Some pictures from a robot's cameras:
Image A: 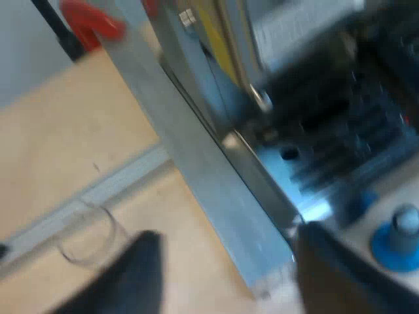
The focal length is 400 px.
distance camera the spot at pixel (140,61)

Roughly 530 millimeters.

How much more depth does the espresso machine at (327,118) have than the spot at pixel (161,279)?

Roughly 290 millimeters.

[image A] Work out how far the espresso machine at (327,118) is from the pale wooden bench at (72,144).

Roughly 346 millimeters.

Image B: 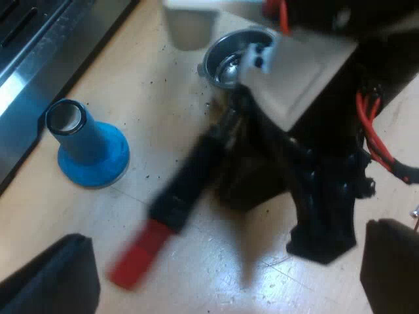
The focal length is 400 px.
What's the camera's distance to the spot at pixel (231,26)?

Roughly 348 millimeters.

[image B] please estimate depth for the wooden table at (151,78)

Roughly 327 millimeters.

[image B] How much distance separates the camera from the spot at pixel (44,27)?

Roughly 273 millimeters.

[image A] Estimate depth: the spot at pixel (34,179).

Roughly 538 millimeters.

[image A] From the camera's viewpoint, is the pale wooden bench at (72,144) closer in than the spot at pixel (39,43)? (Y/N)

Y.

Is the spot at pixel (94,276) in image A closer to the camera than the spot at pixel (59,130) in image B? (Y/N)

N.

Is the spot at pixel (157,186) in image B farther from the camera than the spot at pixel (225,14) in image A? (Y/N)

Y.

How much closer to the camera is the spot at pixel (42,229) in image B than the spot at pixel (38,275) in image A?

185 millimeters.

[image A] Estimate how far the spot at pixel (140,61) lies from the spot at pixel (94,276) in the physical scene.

Roughly 279 millimeters.

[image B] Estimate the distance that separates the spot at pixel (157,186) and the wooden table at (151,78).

Roughly 93 millimeters.

